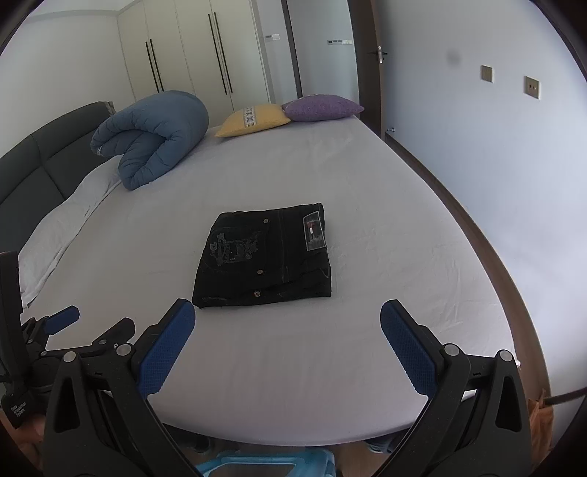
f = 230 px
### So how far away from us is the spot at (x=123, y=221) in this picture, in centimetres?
60.7 centimeters

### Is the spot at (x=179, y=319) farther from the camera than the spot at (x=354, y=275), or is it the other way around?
the spot at (x=354, y=275)

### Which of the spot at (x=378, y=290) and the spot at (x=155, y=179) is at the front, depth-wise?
the spot at (x=378, y=290)

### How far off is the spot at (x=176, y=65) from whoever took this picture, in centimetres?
191.1 centimeters

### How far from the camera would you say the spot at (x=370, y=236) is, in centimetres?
37.3 centimeters

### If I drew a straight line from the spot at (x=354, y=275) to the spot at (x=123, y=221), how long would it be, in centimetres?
71.9 centimeters

